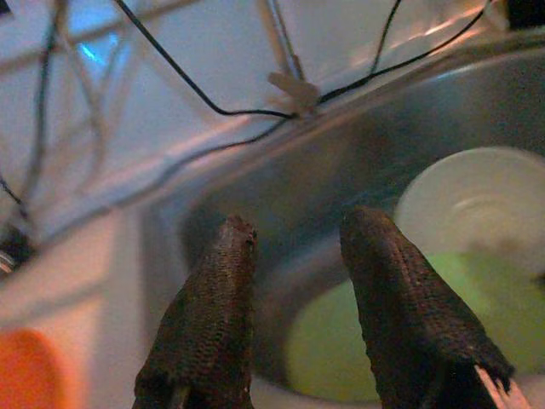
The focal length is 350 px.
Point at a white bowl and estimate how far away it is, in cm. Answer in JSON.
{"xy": [478, 200], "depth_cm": 40.9}
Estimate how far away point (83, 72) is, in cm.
40.5
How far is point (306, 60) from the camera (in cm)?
52.3
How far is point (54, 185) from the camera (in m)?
0.433
